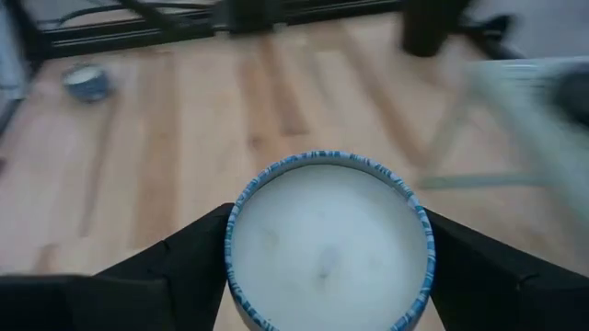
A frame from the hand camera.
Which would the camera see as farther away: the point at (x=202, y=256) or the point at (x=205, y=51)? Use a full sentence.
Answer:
From the camera's viewpoint, the farther of the point at (x=202, y=256) and the point at (x=205, y=51) is the point at (x=205, y=51).
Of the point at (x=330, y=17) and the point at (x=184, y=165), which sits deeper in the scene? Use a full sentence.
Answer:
Comparing how far the point at (x=330, y=17) and the point at (x=184, y=165) are from the camera, the farther is the point at (x=330, y=17).
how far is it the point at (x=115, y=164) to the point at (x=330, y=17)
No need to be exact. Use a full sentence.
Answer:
The distance separating the point at (x=115, y=164) and the point at (x=330, y=17) is roughly 46 centimeters.
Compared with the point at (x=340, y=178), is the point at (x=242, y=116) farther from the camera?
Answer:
yep
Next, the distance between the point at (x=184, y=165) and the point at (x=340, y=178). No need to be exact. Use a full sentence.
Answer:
Taking depth into account, the point at (x=184, y=165) and the point at (x=340, y=178) are 30 centimeters apart.
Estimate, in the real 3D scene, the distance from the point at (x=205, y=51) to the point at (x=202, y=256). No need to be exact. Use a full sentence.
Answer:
From the point at (x=205, y=51) to the point at (x=202, y=256) it is 52 centimeters.
